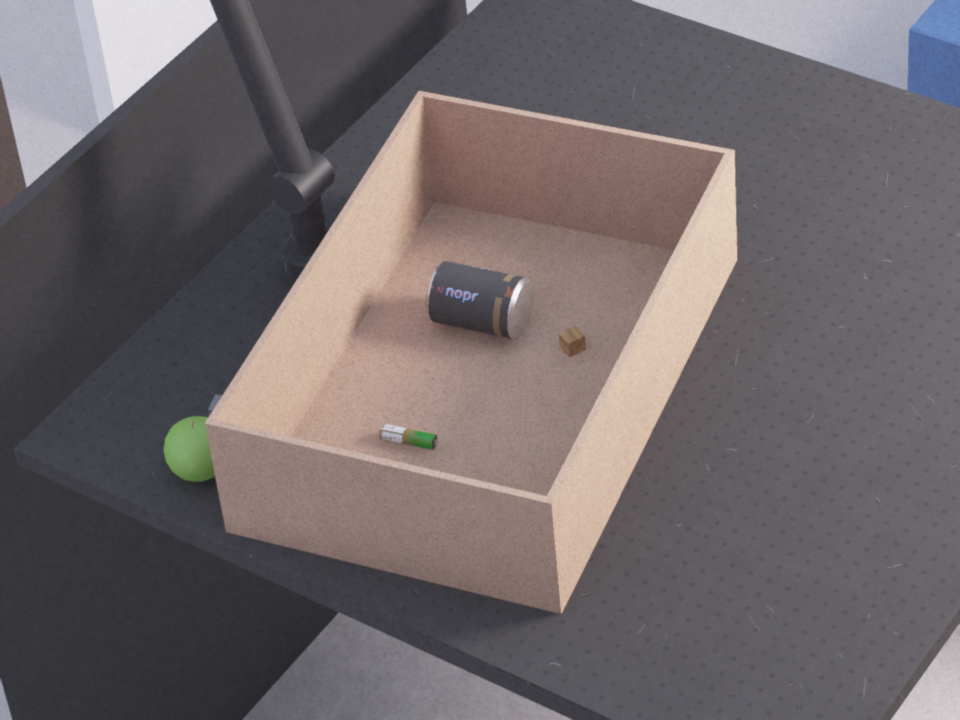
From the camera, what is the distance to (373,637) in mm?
4471

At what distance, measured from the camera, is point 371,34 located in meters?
4.03

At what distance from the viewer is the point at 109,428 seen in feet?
11.41

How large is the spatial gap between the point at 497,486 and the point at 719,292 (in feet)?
1.82

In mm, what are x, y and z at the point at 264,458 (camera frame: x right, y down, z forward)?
(-232, 106, 3226)

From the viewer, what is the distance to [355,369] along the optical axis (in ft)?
11.53

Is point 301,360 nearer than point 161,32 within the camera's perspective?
Yes

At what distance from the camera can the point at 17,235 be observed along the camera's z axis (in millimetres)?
3516

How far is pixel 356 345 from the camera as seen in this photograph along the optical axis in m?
3.54

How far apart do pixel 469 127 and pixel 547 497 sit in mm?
670

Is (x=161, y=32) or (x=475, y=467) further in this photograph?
(x=161, y=32)

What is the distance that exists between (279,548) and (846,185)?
880 mm

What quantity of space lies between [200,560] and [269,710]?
36.2 centimetres

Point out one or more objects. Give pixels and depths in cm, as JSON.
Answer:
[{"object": "battery", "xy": [408, 436], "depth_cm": 340.1}]

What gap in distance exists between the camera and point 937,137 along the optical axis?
3.75 m

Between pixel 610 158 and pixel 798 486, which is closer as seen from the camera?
pixel 798 486

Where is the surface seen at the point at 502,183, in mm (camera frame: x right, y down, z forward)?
(27, -216, 3658)

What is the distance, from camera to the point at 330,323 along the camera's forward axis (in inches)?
137.07
